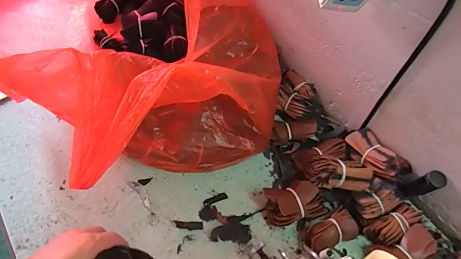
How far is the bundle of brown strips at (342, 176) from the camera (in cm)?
48.4
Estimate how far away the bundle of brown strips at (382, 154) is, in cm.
50.7
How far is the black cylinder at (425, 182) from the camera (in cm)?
48.4
